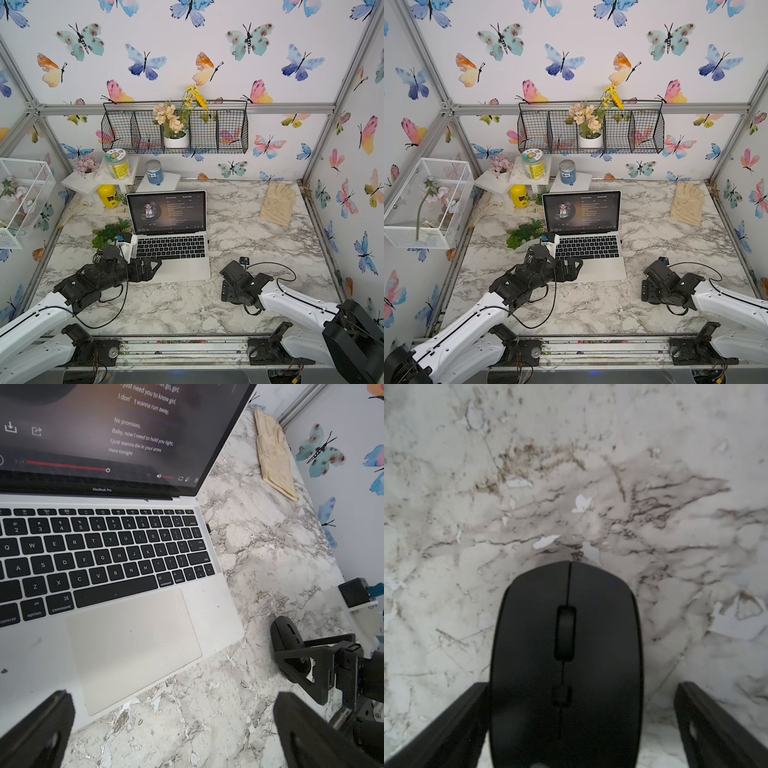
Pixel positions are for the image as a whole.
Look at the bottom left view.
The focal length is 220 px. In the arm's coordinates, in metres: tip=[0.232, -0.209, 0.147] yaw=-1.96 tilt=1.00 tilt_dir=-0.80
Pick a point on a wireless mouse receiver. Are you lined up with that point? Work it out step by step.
Wireless mouse receiver: pixel (208, 529)
Going straight down, the gripper lands at: (96, 691)
Gap right in the picture ≈ 0.147 m
Gap up in the picture ≈ 0.219 m
Picture right, in the arm's axes = (cos(yaw), sin(yaw)) = (cos(-1.96), sin(-1.96)) = (-0.379, -0.925)
Picture up, in the arm's axes = (-sin(yaw), cos(yaw)) = (0.925, -0.379)
Move = gap right × picture right + gap up × picture up = 0.147 × (-0.379, -0.925) + 0.219 × (0.925, -0.379) = (0.147, -0.219) m
Goal = tip + move = (0.232, -0.209) + (0.147, -0.219) = (0.379, -0.428) m
Length of the move = √(0.147² + (-0.219)²) = 0.264 m
Lined up (within 0.02 m)? 0.264 ≥ 0.02, so no
